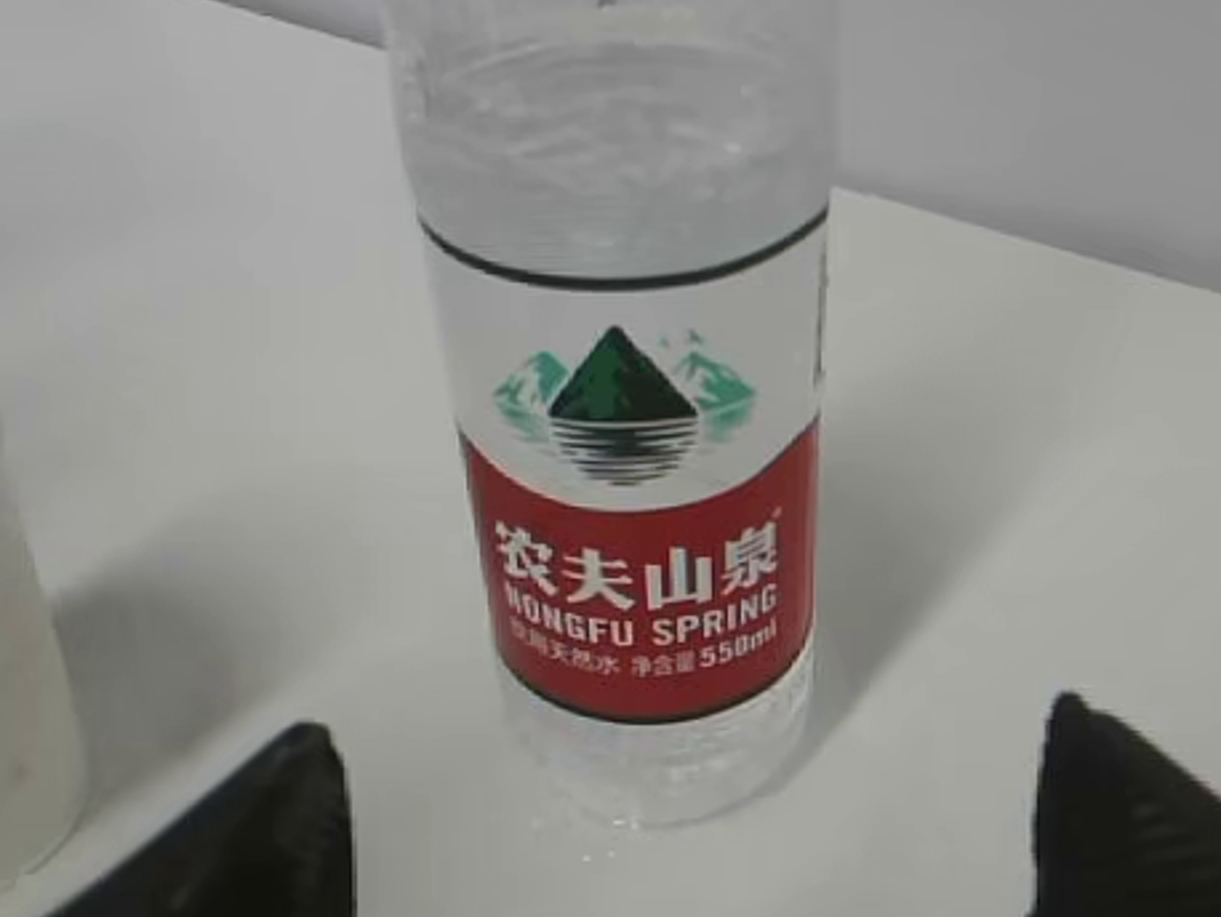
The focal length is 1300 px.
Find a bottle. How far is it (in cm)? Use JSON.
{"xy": [619, 97], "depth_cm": 17.0}
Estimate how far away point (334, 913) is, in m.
0.114
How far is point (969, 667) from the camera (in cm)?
29.3
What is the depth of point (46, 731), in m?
0.251
